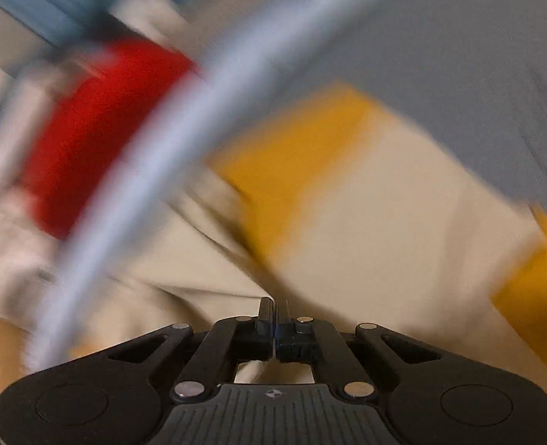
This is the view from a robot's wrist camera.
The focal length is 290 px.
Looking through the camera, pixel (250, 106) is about 43.1cm away.
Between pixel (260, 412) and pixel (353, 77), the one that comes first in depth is pixel (260, 412).
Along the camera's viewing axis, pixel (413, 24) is 29.8cm out.
